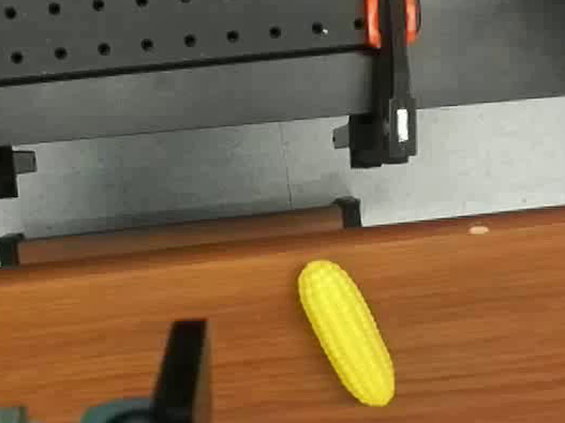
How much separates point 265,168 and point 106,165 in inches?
8.92

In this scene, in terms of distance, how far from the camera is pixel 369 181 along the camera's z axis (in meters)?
1.171

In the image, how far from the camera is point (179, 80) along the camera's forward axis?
48.3 centimetres

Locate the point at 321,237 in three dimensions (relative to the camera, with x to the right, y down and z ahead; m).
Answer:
(0.023, 0.016, 0.468)

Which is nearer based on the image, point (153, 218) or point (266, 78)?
point (266, 78)

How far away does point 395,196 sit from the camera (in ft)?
3.861

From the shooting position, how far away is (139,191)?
1.138m

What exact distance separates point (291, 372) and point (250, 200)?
696mm

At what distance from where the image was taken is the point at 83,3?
464 millimetres

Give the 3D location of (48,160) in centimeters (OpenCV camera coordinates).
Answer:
(-33.1, -7.2, 112.5)

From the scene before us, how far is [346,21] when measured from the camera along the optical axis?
1.549 feet

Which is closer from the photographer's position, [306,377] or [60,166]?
[306,377]

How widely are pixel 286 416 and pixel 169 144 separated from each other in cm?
72.2

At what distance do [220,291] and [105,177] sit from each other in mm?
717

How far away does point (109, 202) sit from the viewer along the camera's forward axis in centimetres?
113.7

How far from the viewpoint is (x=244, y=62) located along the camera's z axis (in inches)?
19.00

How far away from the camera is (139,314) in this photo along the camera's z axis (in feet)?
1.491

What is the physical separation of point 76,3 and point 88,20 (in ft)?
0.037

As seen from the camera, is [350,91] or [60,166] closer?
[350,91]

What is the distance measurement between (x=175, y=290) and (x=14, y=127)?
14.1cm

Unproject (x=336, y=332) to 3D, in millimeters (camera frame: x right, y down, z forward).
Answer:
(30, 67, 431)
